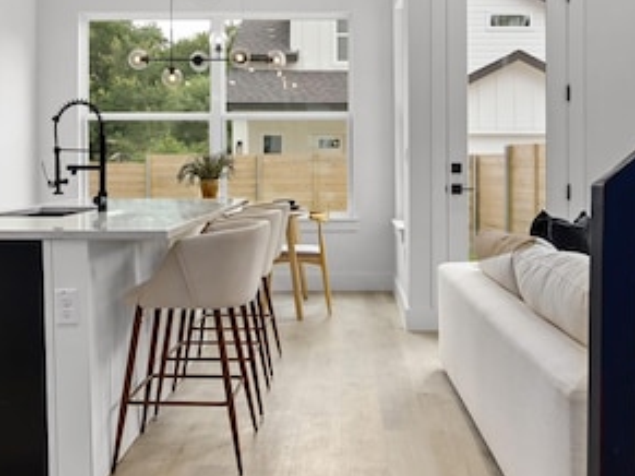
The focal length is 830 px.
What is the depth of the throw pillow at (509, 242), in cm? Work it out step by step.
Opposite edges: (475, 255), (537, 240)
True span ≈ 28.7 cm
Span in the image = √((537 - 475)² + (255 - 240)²) = 64 px
Distance from the camera = focal length × true span / span in the image = 830 × 28.7 / 64 = 372.2 cm
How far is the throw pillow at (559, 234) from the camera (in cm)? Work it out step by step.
Opposite edges: (529, 232), (589, 232)
True span ≈ 25.1 cm
Span in the image = 589 - 529 = 60 px
Distance from the camera = focal length × true span / span in the image = 830 × 25.1 / 60 = 347.2 cm
